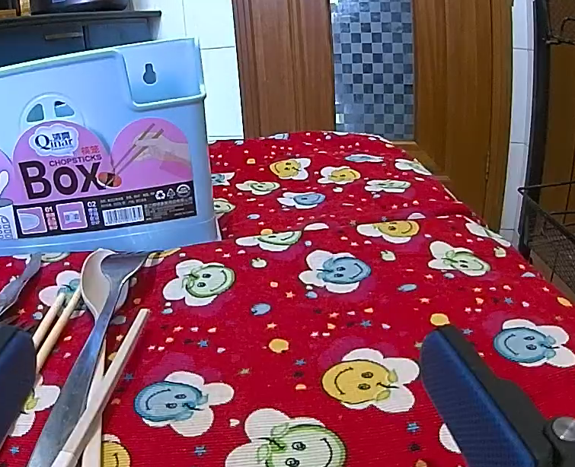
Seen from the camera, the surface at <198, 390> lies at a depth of 0.18 m.
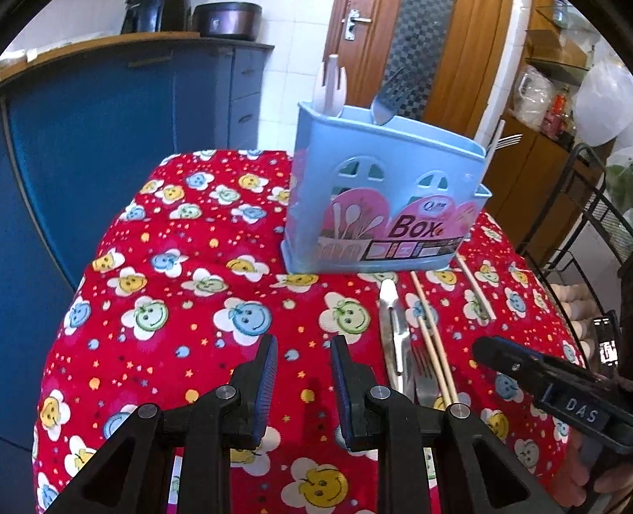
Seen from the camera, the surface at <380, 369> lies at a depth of 0.17 m.
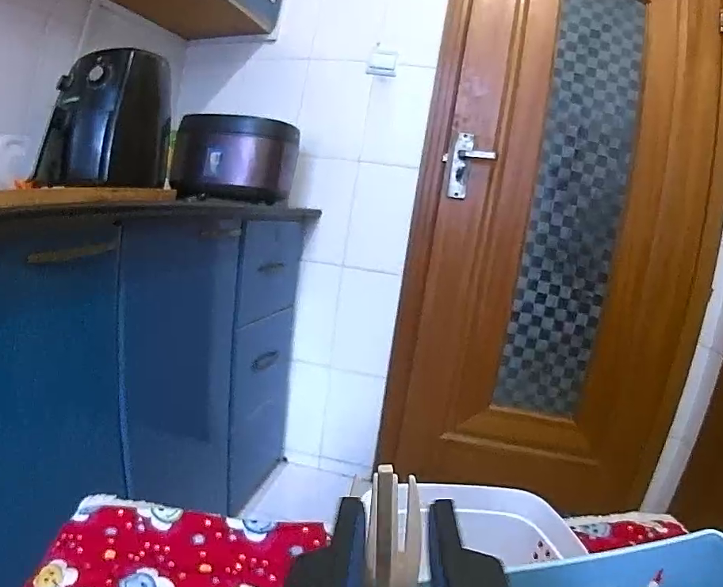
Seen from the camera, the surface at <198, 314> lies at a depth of 0.88 m.
